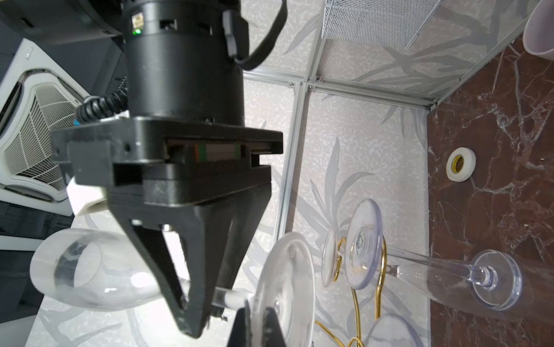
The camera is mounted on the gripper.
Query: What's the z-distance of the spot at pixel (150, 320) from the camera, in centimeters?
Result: About 59.0 cm from the camera.
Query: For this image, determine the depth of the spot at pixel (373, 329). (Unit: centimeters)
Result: Around 16.9 cm.
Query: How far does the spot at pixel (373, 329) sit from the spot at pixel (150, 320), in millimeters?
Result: I'd say 617 mm.
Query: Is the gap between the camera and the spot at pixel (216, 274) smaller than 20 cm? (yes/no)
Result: Yes.
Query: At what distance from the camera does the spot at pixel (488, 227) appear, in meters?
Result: Close to 0.505 m.
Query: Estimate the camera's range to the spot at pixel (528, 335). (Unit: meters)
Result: The camera is 0.405 m from the spot at pixel (528, 335).
